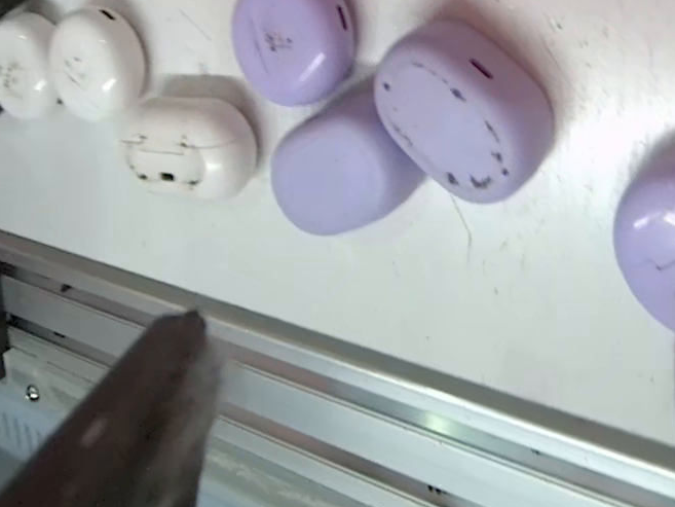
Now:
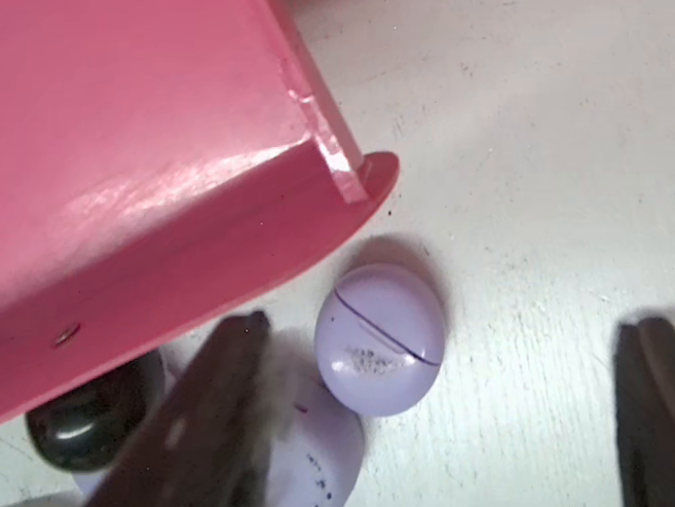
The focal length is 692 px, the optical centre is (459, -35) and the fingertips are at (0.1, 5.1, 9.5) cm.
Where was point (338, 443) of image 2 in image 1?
[520, 125]
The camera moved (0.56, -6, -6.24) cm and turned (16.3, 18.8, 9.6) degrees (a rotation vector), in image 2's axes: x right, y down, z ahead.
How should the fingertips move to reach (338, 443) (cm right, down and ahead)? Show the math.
Same point in image 1: (520, 125)
Lens distortion: small, but non-square pixels can throw off triangulation
Estimated depth: about 25.9 cm
Right of the camera: about -4.5 cm
Down from the camera: about 16.7 cm
Offset = (right, down, depth) - fingertips = (-4.5, 16.7, 25.9) - (0.1, 5.1, 9.5) = (-4.6, 11.6, 16.4) cm
Between the fingers? no
